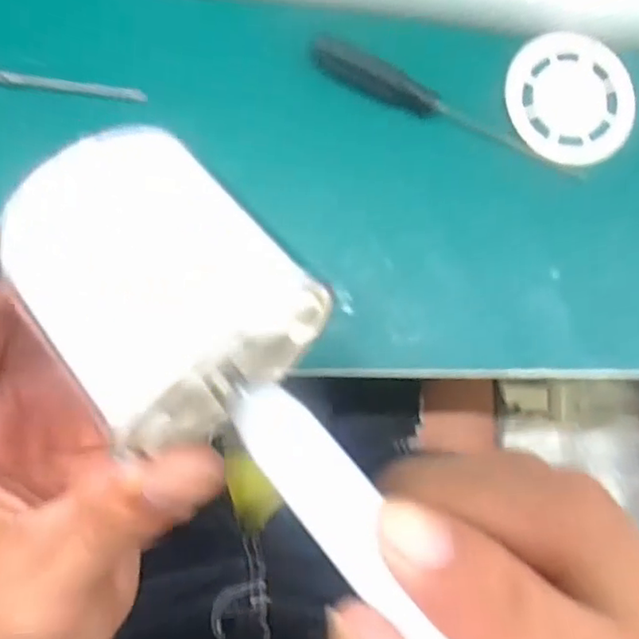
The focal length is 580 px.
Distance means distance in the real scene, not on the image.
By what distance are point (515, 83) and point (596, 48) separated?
0.042m

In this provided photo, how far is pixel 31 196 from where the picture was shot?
12.1 centimetres

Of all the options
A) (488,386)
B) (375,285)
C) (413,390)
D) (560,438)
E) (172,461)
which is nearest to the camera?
(172,461)

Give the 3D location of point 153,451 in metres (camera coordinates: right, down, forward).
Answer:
(-0.036, 0.029, 0.127)

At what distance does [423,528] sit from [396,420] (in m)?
0.358

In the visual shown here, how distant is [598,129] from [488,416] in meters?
0.302

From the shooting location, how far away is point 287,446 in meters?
0.122

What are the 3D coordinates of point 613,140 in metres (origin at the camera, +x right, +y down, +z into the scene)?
(0.133, -0.081, 0.264)

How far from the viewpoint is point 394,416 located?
0.459 metres

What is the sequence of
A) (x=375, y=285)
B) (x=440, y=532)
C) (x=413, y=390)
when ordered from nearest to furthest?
(x=440, y=532)
(x=375, y=285)
(x=413, y=390)

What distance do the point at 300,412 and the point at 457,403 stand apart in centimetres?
42.1

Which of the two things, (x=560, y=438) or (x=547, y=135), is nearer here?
(x=547, y=135)

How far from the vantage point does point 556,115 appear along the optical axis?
0.262 m

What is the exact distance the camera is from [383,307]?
0.830 feet

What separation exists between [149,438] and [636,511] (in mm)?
833

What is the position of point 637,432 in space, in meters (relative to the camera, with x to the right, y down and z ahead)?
(0.421, 0.150, 0.772)

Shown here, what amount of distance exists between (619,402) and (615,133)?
60.9 centimetres

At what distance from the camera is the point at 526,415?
754mm

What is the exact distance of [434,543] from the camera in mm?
103

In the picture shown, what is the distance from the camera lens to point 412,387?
464 mm

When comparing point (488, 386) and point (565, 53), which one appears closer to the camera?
point (565, 53)

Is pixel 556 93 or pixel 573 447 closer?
pixel 556 93

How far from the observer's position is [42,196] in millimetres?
122
